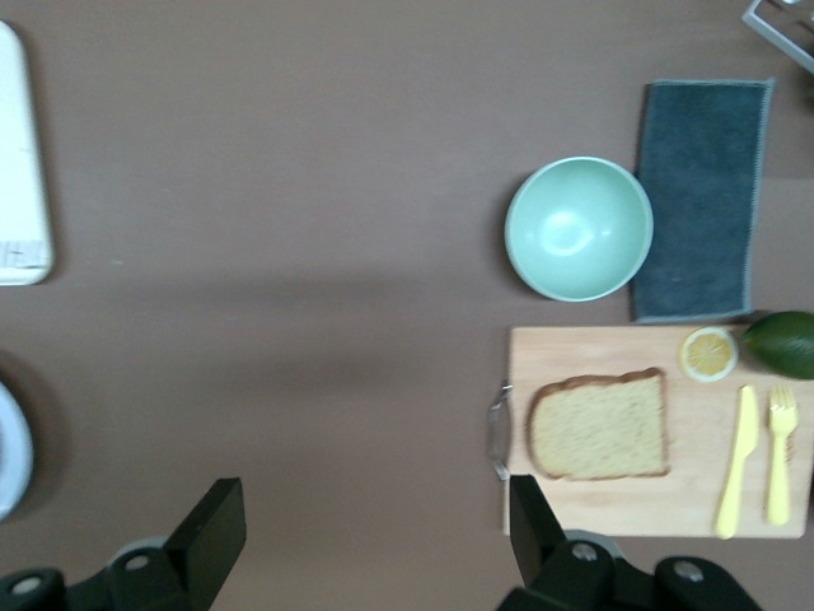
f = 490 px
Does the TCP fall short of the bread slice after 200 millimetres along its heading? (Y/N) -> Y
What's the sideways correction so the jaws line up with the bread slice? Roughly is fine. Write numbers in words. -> Two hundred sixteen millimetres to the right
